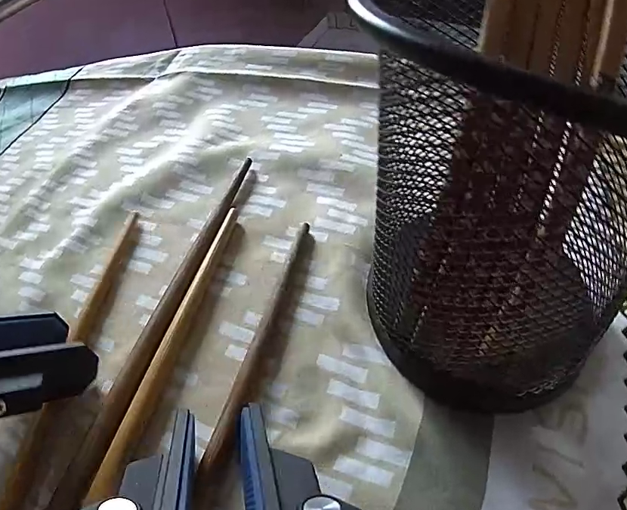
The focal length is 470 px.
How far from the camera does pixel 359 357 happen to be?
138 millimetres

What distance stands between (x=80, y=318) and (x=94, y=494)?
0.219ft

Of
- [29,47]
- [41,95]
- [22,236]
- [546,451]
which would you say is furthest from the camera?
[29,47]

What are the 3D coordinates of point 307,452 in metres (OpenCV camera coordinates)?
(0.000, 0.053, 0.118)

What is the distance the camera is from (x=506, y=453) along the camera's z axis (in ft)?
0.372

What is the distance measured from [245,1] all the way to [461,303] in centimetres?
157.2

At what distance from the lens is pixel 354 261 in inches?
6.47

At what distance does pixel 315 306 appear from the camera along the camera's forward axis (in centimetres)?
15.2

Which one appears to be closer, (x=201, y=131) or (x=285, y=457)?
(x=285, y=457)

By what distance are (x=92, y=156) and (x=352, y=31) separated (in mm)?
2274

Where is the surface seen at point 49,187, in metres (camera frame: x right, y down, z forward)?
(-0.133, -0.039, 0.210)

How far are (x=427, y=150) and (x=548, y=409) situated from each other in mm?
88

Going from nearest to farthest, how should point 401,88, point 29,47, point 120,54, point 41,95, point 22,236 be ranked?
point 401,88 → point 22,236 → point 41,95 → point 29,47 → point 120,54

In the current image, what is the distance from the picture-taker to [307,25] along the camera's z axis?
6.514 feet

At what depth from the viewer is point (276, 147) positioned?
0.704ft

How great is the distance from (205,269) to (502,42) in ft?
0.395

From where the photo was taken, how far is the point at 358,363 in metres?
0.137

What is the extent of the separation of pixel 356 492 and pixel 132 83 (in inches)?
10.96

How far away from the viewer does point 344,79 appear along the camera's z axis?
250 millimetres

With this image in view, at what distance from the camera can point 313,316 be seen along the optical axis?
149 mm

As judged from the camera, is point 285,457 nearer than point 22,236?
Yes

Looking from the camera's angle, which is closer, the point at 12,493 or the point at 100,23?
the point at 12,493

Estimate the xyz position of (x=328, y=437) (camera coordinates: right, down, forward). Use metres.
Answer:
(0.005, 0.049, 0.121)
